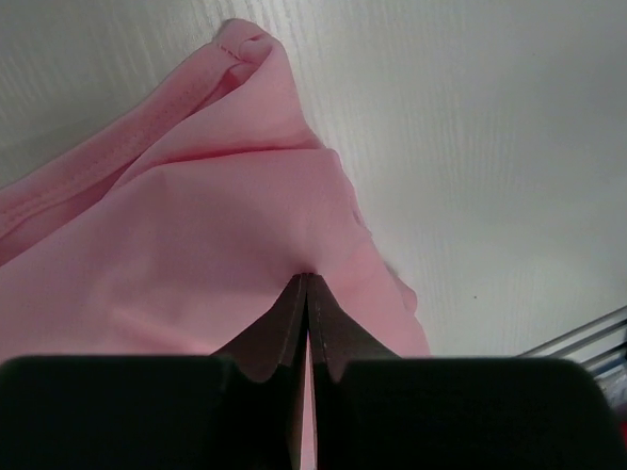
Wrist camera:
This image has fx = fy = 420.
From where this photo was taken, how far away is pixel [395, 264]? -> 226 mm, roughly.
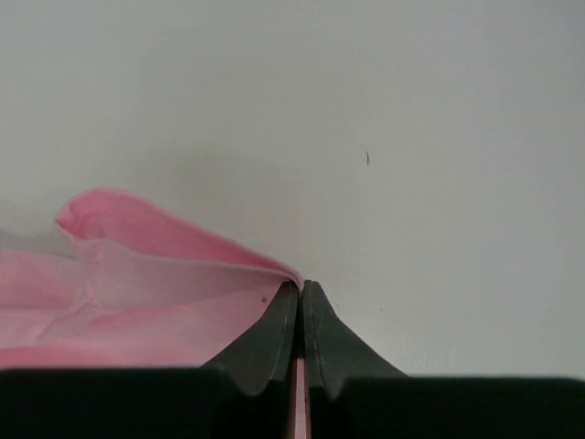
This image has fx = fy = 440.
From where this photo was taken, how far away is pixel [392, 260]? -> 410 mm, roughly.
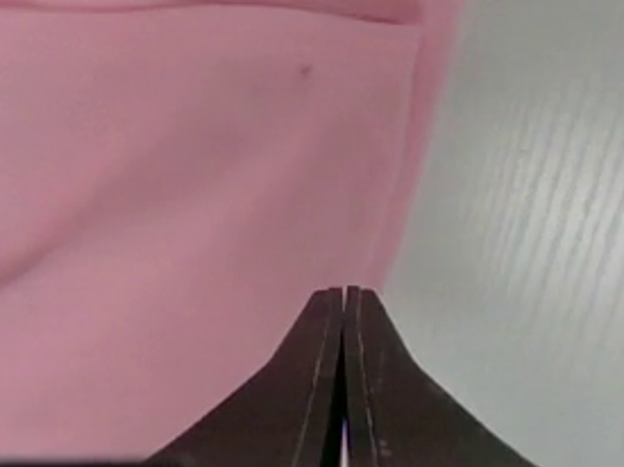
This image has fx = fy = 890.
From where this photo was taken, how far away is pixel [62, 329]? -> 306 mm, roughly.
